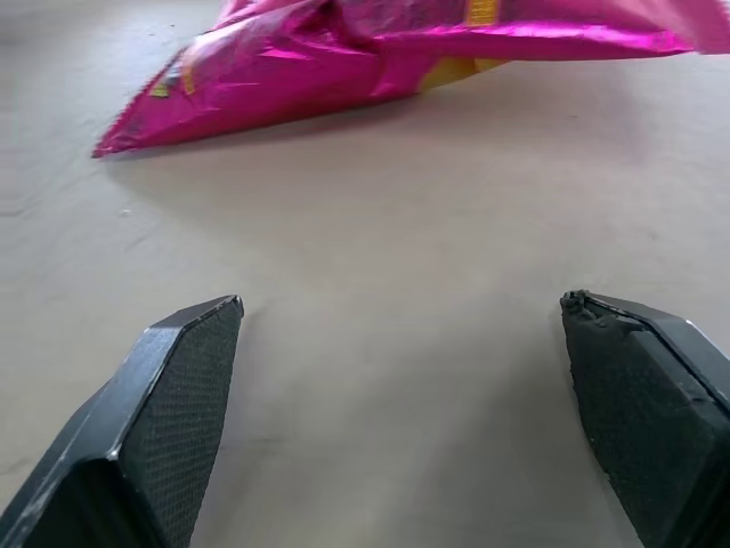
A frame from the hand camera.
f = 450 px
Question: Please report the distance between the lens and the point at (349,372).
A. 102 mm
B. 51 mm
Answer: A

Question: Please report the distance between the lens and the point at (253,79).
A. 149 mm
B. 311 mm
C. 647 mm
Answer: A

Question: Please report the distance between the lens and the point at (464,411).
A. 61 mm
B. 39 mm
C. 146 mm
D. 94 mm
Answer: D

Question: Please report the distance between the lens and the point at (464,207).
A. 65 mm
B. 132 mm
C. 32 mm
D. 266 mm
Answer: B

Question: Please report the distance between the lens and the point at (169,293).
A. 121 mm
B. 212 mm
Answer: A

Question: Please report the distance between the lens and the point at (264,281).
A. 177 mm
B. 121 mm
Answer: B

